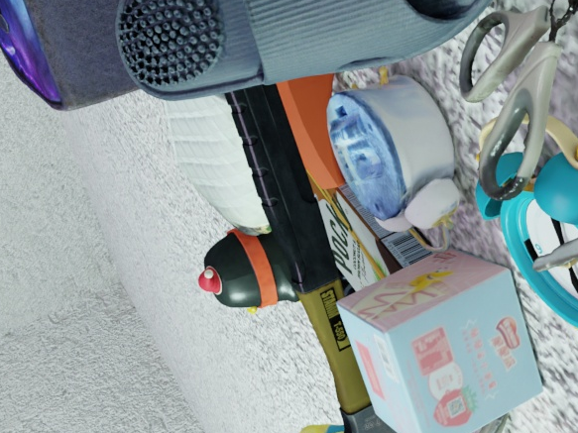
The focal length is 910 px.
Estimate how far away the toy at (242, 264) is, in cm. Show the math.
Edges: (198, 278), (291, 278)
Real size ≈ 10.0 cm
Apparent size = 291 − 198 = 93 px
Depth = focal length × real size ÷ apparent size = 910 × 10.0 ÷ 93 = 97.8 cm
